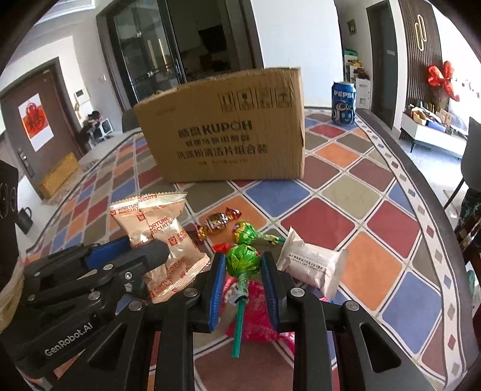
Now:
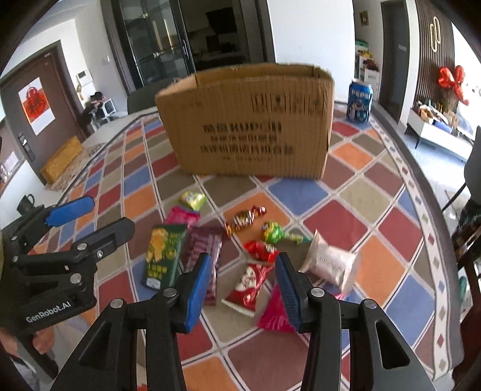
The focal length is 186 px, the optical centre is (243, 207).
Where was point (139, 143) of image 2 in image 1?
[129, 158]
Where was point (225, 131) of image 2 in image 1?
[198, 134]
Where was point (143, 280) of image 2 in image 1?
hidden
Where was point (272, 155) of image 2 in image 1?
[246, 155]
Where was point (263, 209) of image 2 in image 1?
[237, 211]
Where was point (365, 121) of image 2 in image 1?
[351, 121]
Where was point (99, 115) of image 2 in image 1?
[96, 134]
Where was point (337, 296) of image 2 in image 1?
[321, 298]
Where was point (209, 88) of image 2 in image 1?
[180, 94]
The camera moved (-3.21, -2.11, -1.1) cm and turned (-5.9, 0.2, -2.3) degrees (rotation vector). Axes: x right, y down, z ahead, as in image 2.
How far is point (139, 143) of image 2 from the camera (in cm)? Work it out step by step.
In image 1: (129, 158)
Lens distortion: too large to triangulate
Depth ≈ 46.9 cm
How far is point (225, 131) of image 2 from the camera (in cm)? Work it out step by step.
In image 1: (198, 134)
Lens distortion: too large to triangulate
Depth ≈ 22.6 cm
